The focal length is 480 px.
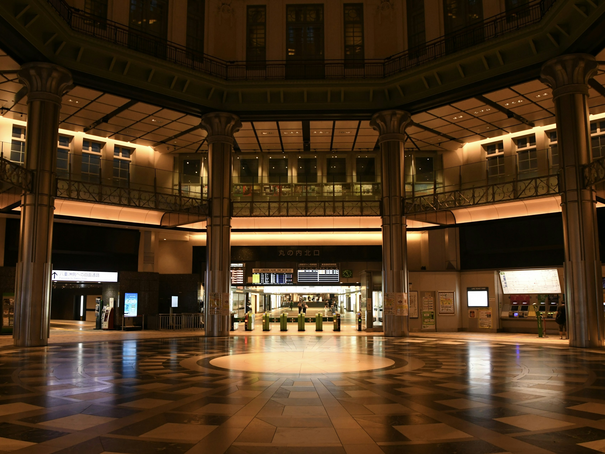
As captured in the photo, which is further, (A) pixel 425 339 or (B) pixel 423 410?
(A) pixel 425 339

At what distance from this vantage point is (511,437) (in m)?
6.35

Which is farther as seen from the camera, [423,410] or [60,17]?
[60,17]

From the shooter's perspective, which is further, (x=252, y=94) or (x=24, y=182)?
(x=252, y=94)

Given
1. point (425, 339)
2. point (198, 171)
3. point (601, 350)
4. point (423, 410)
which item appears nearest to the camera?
point (423, 410)

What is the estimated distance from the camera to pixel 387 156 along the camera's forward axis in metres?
24.7

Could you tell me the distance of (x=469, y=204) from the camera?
25.1 meters

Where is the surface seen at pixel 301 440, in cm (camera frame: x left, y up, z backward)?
(1, -278, -627)

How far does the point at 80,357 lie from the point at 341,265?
19094 mm

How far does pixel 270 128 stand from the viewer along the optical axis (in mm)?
27376

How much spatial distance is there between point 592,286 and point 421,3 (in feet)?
53.1

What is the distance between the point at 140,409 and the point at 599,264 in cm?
1731

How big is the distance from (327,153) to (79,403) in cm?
2567

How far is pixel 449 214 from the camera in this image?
27073 millimetres

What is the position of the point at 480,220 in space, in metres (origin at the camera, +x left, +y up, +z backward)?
(-10.08, 0.37, -27.42)

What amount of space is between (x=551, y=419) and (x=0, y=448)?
7.54 meters

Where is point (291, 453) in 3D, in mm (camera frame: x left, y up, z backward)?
(134, -2708, -5765)

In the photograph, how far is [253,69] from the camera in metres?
26.1

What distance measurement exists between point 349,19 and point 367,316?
1654cm

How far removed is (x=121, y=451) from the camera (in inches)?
227

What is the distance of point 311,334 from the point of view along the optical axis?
26.3m

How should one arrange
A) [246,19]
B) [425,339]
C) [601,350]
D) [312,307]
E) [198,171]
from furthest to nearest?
[312,307]
[198,171]
[246,19]
[425,339]
[601,350]

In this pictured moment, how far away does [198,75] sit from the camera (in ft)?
76.7
